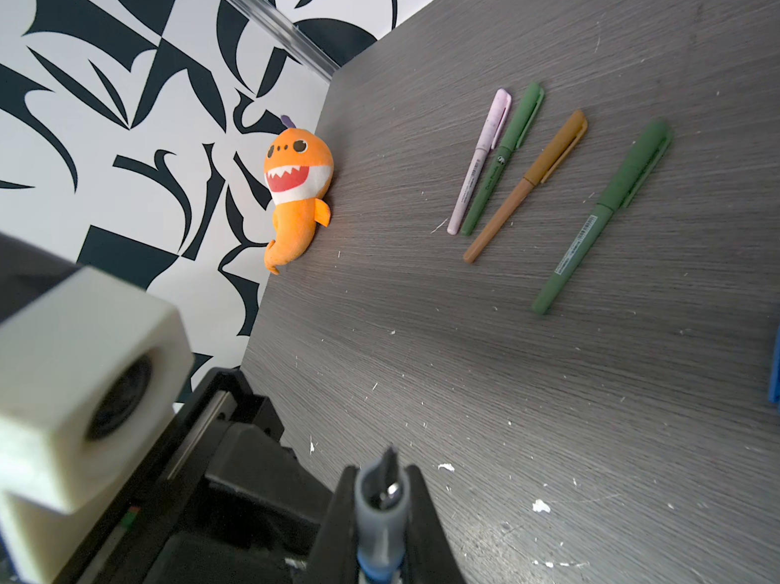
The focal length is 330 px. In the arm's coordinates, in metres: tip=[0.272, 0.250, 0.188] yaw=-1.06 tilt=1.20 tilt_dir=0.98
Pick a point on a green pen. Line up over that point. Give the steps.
Green pen: at (649, 147)
Spot straight below the gripper: (377, 482)
Gap right in the image ≈ 0.089 m
Gap up in the image ≈ 0.177 m
Image right, in the arm's axes = (cos(yaw), sin(yaw)) = (cos(-1.06), sin(-1.06)) = (0.489, -0.872)
Image up, in the arm's axes = (-sin(yaw), cos(yaw)) = (0.872, 0.489)
Move = gap right × image right + gap up × image up = 0.089 × (0.489, -0.872) + 0.177 × (0.872, 0.489) = (0.198, 0.009) m
New position = tip + move = (0.272, 0.250) + (0.198, 0.009) = (0.470, 0.259) m
Distance to move = √(0.198² + 0.009²) = 0.198 m
Already lined up (within 0.02 m)? 0.198 ≥ 0.02, so no
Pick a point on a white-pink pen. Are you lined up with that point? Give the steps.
White-pink pen: at (503, 99)
Spot straight below the gripper: (377, 482)
Gap right in the image ≈ 0.015 m
Gap up in the image ≈ 0.306 m
Image right, in the arm's axes = (cos(yaw), sin(yaw)) = (cos(-1.06), sin(-1.06)) = (0.489, -0.872)
Image up, in the arm's axes = (-sin(yaw), cos(yaw)) = (0.872, 0.489)
Move = gap right × image right + gap up × image up = 0.015 × (0.489, -0.872) + 0.306 × (0.872, 0.489) = (0.274, 0.137) m
New position = tip + move = (0.272, 0.250) + (0.274, 0.137) = (0.546, 0.387) m
Distance to move = √(0.274² + 0.137²) = 0.306 m
Lined up (within 0.02 m)? 0.306 ≥ 0.02, so no
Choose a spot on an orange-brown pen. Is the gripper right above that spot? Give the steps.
Orange-brown pen: at (569, 135)
Spot straight below the gripper: (377, 482)
Gap right in the image ≈ 0.053 m
Gap up in the image ≈ 0.224 m
Image right, in the arm's axes = (cos(yaw), sin(yaw)) = (cos(-1.06), sin(-1.06)) = (0.489, -0.872)
Image up, in the arm's axes = (-sin(yaw), cos(yaw)) = (0.872, 0.489)
Move = gap right × image right + gap up × image up = 0.053 × (0.489, -0.872) + 0.224 × (0.872, 0.489) = (0.221, 0.063) m
New position = tip + move = (0.272, 0.250) + (0.221, 0.063) = (0.493, 0.313) m
Distance to move = √(0.221² + 0.063²) = 0.230 m
Lined up (within 0.02 m)? 0.230 ≥ 0.02, so no
